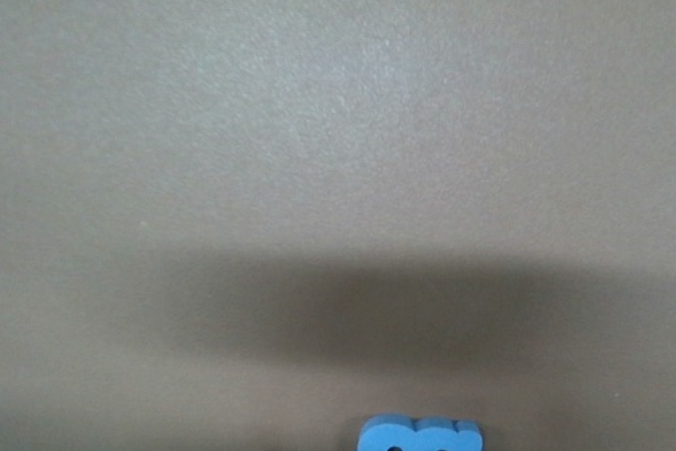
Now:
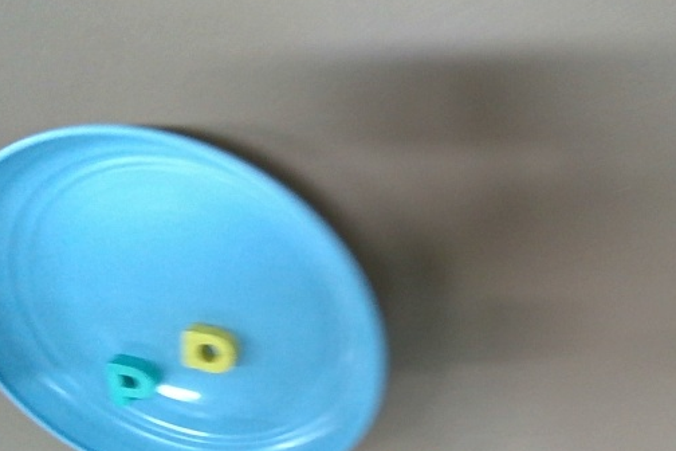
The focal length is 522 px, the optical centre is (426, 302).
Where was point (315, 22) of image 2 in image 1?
out of view
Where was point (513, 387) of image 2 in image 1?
out of view
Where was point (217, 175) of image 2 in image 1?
out of view
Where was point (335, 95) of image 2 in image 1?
out of view
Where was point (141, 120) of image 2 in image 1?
out of view
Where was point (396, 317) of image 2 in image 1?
out of view
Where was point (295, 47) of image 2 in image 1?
out of view
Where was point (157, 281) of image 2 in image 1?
out of view
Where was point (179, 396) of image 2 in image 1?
out of view
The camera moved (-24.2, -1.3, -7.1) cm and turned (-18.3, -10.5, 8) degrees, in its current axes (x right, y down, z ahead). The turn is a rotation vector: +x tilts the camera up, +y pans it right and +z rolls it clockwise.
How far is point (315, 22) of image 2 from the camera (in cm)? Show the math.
Same point in image 1: out of view, so can't triangulate
Estimated depth ≈ 19.1 cm
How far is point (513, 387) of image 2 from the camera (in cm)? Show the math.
Same point in image 1: out of view, so can't triangulate
Estimated depth ≈ 27.1 cm
